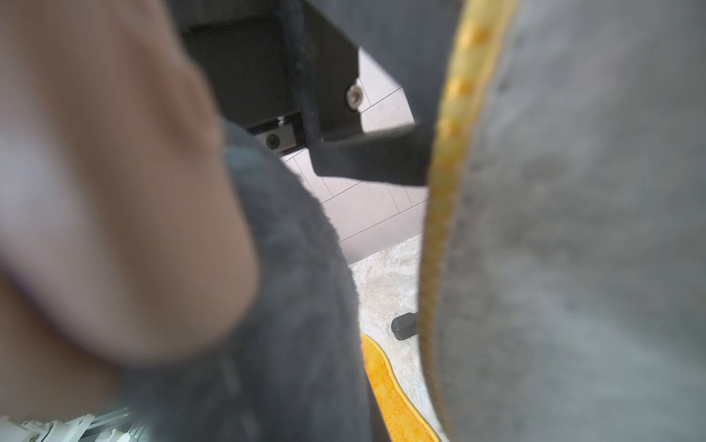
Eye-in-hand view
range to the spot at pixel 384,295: 21.8 in.
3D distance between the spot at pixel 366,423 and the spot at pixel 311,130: 3.5 in.
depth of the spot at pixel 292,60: 3.5 in.
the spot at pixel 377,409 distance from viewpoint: 2.8 in.
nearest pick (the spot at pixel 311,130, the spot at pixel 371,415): The spot at pixel 371,415.
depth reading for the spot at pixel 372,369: 17.1 in.
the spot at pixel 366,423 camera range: 2.6 in.
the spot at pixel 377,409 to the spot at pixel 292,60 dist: 4.3 in.
